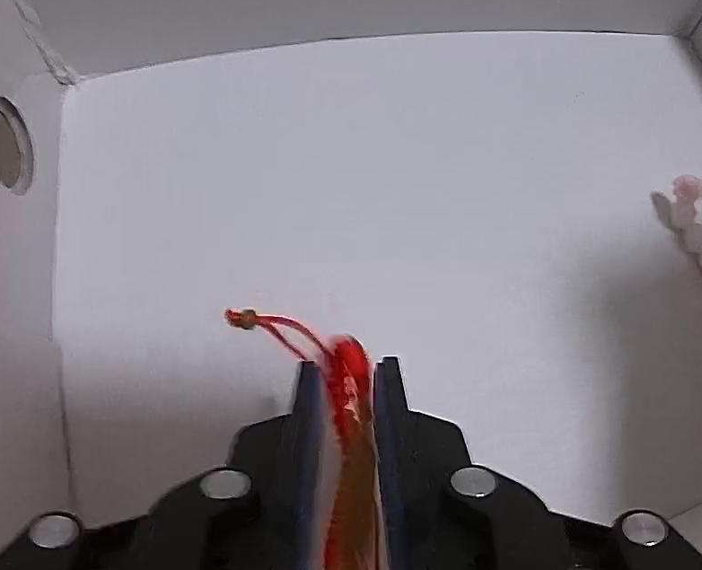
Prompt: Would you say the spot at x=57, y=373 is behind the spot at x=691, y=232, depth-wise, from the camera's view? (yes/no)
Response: No.

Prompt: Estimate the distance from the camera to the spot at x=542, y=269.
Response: 0.198 metres.

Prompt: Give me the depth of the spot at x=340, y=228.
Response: 0.197 metres.

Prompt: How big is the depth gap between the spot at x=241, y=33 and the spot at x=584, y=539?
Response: 0.140 metres.

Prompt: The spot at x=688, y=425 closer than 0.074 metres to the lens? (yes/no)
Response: No.

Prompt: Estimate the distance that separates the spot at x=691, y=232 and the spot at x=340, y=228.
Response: 0.149 metres.

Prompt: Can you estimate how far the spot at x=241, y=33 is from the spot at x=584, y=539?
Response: 0.212 metres.

